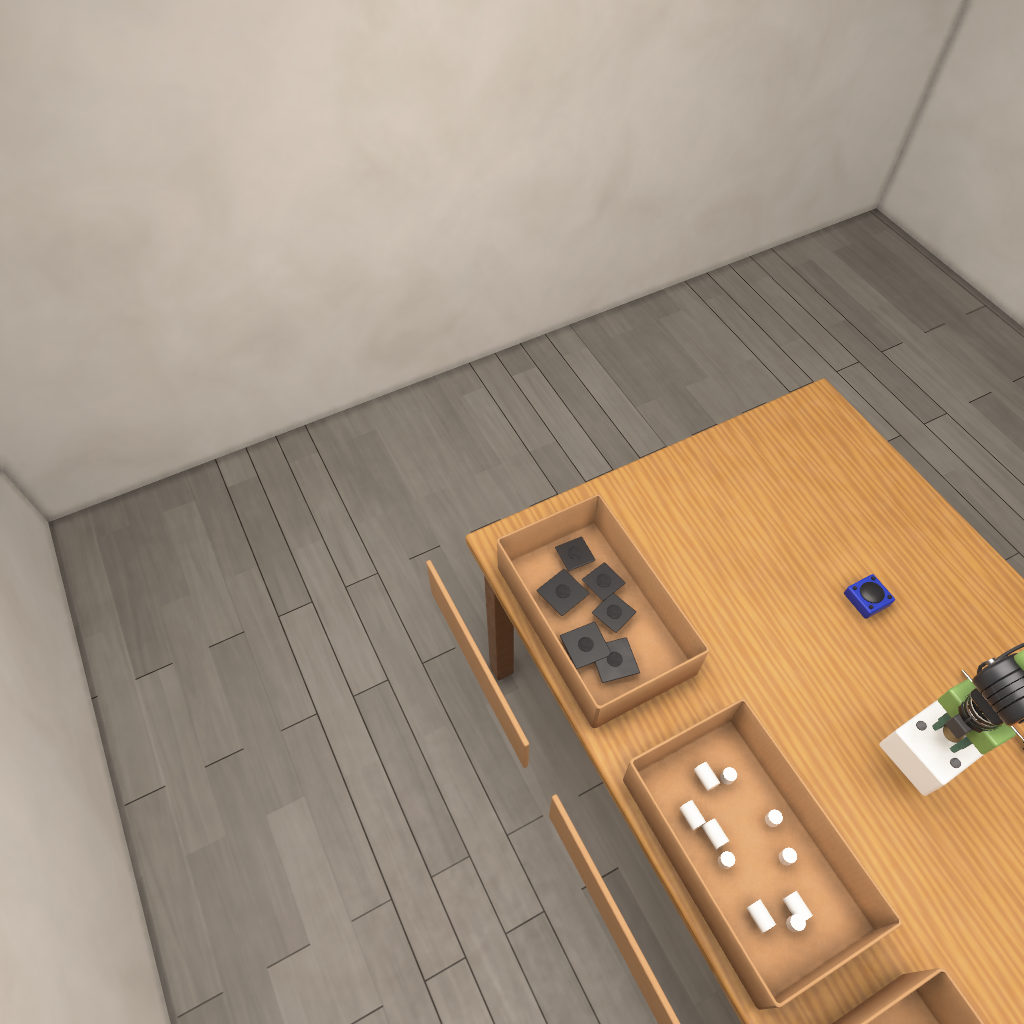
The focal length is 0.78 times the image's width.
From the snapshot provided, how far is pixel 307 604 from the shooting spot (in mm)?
2737

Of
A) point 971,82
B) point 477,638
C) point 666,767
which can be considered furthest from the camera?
point 971,82

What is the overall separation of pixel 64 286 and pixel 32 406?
459mm

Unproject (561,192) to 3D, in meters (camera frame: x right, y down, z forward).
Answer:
(0.178, -1.149, 2.893)

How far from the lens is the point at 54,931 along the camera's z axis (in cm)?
169.3

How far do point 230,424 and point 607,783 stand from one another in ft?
6.58

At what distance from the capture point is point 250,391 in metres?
2.91

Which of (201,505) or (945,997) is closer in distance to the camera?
(945,997)

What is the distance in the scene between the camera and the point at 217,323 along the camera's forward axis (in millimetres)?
2622

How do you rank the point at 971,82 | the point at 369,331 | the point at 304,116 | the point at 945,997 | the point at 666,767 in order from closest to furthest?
the point at 945,997, the point at 666,767, the point at 304,116, the point at 369,331, the point at 971,82

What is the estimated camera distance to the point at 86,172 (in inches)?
82.06

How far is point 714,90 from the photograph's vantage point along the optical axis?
2.87m

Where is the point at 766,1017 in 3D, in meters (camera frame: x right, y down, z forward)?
(0.460, 0.914, 1.454)

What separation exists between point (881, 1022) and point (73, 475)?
9.161 ft

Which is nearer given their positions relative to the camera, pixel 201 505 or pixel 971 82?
pixel 201 505

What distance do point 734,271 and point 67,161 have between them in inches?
105.94

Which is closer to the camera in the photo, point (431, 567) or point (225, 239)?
point (431, 567)

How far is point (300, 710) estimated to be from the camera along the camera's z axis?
2532 mm

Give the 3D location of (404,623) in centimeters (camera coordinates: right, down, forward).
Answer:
(-36.0, 37.4, 269.7)

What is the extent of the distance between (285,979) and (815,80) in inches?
138.06

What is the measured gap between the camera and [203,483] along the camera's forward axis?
301.5cm

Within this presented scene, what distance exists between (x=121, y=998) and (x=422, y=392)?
2202 mm

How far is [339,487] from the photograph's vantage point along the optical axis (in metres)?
3.00
